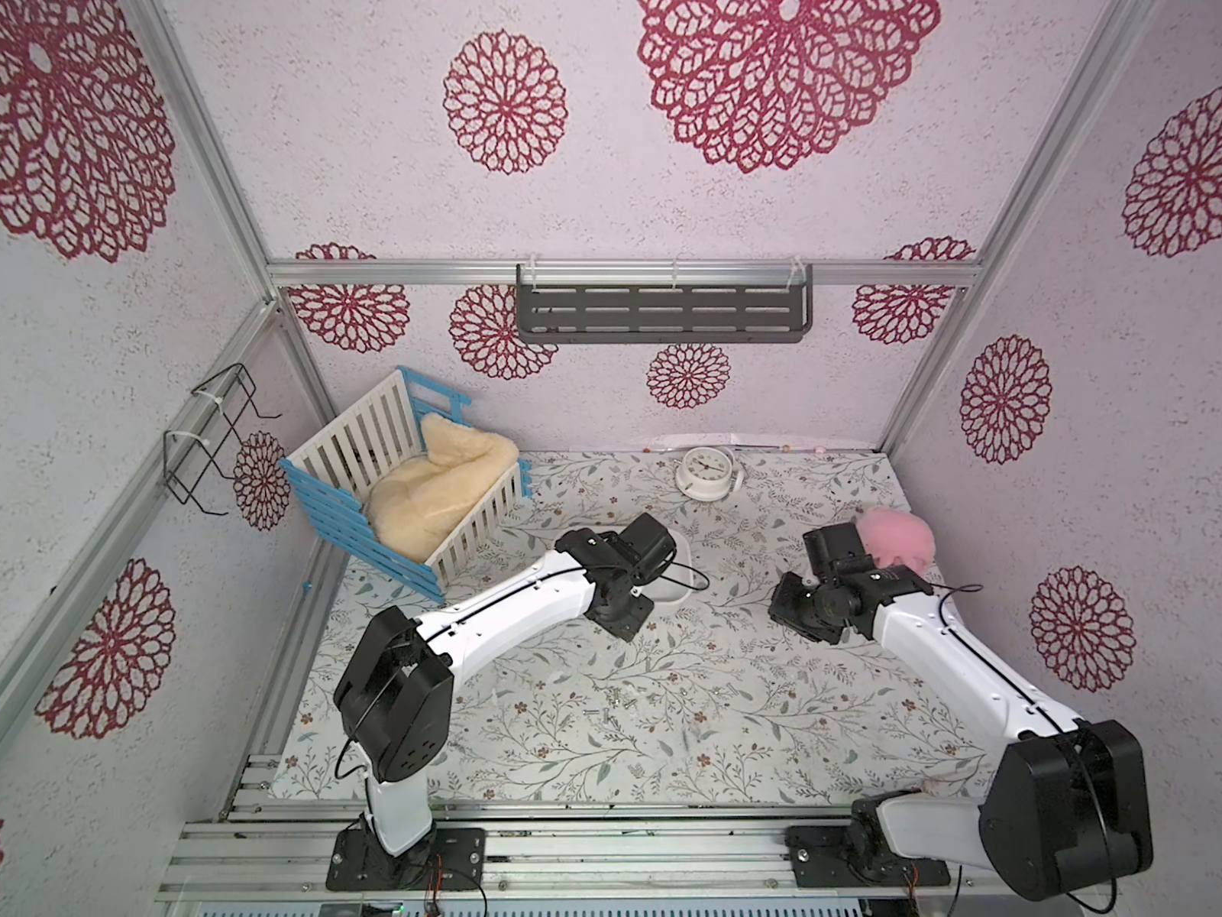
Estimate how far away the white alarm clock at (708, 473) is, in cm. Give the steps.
Actual size ~ 13.8 cm
Endpoints: (674, 473), (741, 473)
Apparent size = 741 - 674 = 67 px
Focal length ~ 570 px
Distance = focal length * actual size / apparent size = 570 * 13.8 / 67 = 117.4 cm
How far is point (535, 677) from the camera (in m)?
0.923
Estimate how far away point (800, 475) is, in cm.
120.5
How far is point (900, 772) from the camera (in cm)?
82.6
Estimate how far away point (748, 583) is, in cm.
103.4
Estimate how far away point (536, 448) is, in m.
1.267
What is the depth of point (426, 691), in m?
0.444
